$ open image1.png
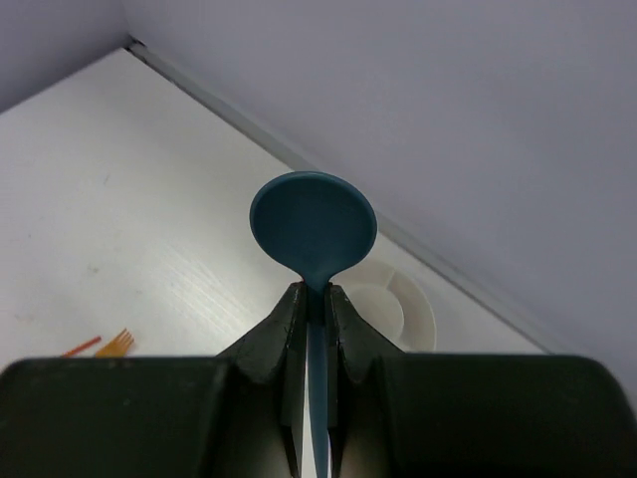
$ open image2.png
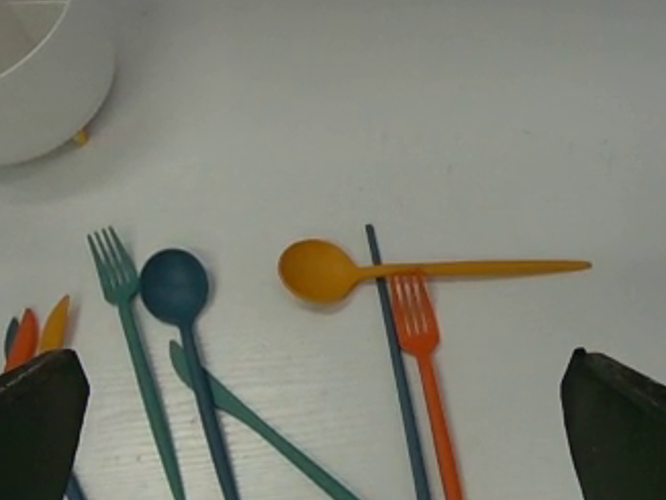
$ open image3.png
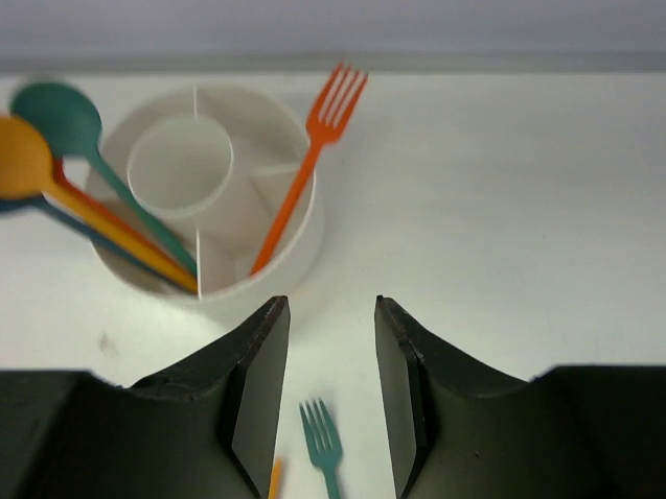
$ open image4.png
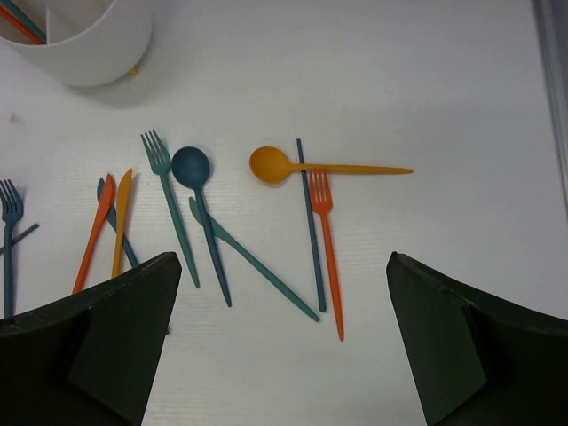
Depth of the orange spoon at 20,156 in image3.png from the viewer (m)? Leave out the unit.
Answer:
0.216
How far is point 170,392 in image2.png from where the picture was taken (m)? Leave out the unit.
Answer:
0.455
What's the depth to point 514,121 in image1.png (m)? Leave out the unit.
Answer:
0.365
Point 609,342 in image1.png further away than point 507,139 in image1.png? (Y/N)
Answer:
Y.
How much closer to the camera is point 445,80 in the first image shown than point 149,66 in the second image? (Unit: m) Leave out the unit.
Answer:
0.192
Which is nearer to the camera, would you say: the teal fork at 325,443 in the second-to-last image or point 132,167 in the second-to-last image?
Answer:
point 132,167 in the second-to-last image
